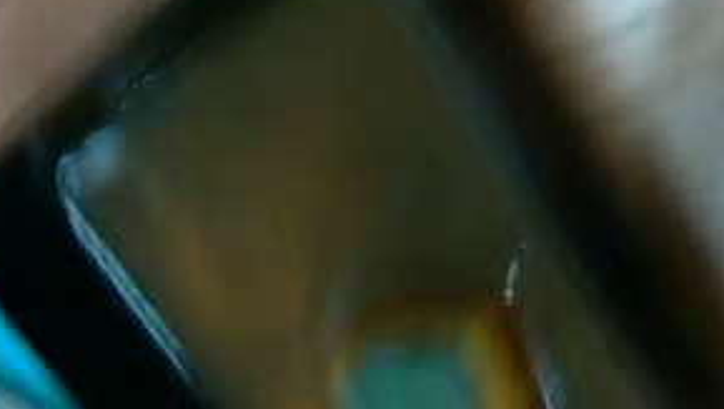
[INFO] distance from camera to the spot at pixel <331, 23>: 21.1 cm
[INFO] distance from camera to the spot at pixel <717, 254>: 18.4 cm
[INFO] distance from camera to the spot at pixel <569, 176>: 19.6 cm
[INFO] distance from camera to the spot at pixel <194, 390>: 30.4 cm
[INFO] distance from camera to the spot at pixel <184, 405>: 30.2 cm
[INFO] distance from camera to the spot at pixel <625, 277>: 19.8 cm
